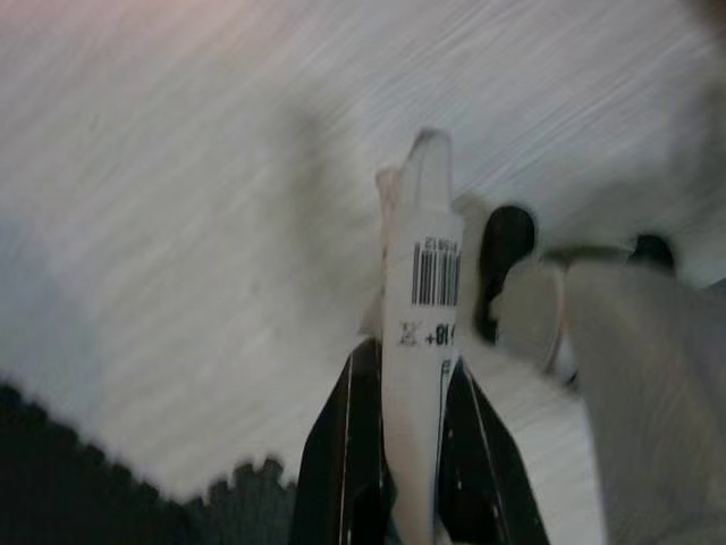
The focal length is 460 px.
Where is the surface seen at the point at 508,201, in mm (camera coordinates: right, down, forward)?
(191, -96, 619)

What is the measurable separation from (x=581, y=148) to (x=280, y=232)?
1.400ft

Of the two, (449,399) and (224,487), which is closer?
(449,399)

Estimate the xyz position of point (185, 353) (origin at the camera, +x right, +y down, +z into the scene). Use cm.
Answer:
(-28.3, 12.6, 71.8)

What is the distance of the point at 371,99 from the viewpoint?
63.2cm

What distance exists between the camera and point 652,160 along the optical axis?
1.952 ft

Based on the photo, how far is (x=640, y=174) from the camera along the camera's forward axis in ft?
1.964

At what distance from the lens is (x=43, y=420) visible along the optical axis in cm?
70.1

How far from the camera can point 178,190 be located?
2.236 ft

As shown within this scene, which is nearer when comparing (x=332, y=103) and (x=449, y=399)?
(x=449, y=399)

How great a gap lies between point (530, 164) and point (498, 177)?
0.147ft

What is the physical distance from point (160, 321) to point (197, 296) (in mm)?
76

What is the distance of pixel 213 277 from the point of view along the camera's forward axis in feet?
2.275

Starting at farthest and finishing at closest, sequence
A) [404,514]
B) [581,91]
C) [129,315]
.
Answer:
[129,315] > [581,91] > [404,514]

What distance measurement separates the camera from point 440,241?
0.082 meters

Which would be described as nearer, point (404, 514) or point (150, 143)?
point (404, 514)

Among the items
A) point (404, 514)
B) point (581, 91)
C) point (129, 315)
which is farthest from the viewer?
point (129, 315)

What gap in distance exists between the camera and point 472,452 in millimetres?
71

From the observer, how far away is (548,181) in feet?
1.994

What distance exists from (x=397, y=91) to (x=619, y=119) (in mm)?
292

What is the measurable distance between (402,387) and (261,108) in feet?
2.131

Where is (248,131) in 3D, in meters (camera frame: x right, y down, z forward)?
(-0.169, -0.203, 0.659)

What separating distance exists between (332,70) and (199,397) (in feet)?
1.753
